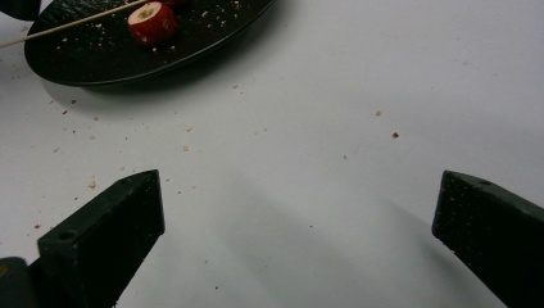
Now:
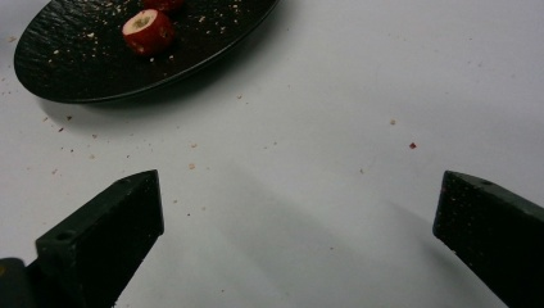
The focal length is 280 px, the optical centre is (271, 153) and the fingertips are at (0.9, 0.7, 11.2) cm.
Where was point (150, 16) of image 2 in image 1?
[155, 8]
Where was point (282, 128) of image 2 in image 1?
[274, 116]
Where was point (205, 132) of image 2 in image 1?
[201, 118]
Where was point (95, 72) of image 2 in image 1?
[100, 59]
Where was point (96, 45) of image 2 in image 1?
[103, 35]
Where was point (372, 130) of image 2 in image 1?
[359, 120]
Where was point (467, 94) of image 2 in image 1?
[451, 89]
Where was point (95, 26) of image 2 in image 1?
[103, 17]
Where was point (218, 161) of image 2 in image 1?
[211, 144]
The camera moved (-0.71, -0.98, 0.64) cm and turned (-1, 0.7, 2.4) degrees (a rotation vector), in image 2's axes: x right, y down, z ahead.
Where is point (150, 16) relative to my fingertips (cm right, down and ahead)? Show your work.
In image 1: (155, 8)
Lens distortion: small
Without the rotation = (155, 8) rotated by (1, -0.7, -2.4) degrees = (144, 6)
Shift in y = 6 − 16 = -10 px
Pixels from centre = 6 − 153 = -147 px
Depth = (focal length × move down − pixels from centre × move ahead) ÷ shift = (280 × (-0.98) − (-147) × 0.64) ÷ (-10) = (-274.4 − (-94.08)) ÷ (-10) = -180.32 ÷ (-10) = 18.0 cm
Right of the camera = (x − centre x) × depth ÷ focal length = (150 − 271) × 18.0 ÷ 280 = -7.8 cm
Down from the camera = (y − centre y) × depth ÷ focal length = (16 − 153) × 18.0 ÷ 280 = -8.8 cm
From the fingertips = (right, down, depth) − fingertips = (-7.8, -8.8, 18.0) − (0.9, 0.7, 11.2) = (-8.7, -9.5, 6.8) cm
Between the fingers? no
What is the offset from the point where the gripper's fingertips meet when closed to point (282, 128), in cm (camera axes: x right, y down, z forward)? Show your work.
In image 1: (274, 116)
Lens distortion: small
Without the rotation = (274, 116) rotated by (1, -0.7, -2.4) degrees = (269, 111)
Shift in y = 111 − 128 = -17 px
Pixels from centre = 111 − 153 = -42 px
Depth = (focal length × move down − pixels from centre × move ahead) ÷ shift = (280 × (-0.98) − (-42) × 0.64) ÷ (-17) = (-274.4 − (-26.88)) ÷ (-17) = -247.52 ÷ (-17) = 14.6 cm
Right of the camera = (x − centre x) × depth ÷ focal length = (282 − 271) × 14.6 ÷ 280 = 0.6 cm
Down from the camera = (y − centre y) × depth ÷ focal length = (128 − 153) × 14.6 ÷ 280 = -1.3 cm
From the fingertips = (right, down, depth) − fingertips = (0.6, -1.3, 14.6) − (0.9, 0.7, 11.2) = (-0.3, -2.0, 3.4) cm
Between the fingers? no
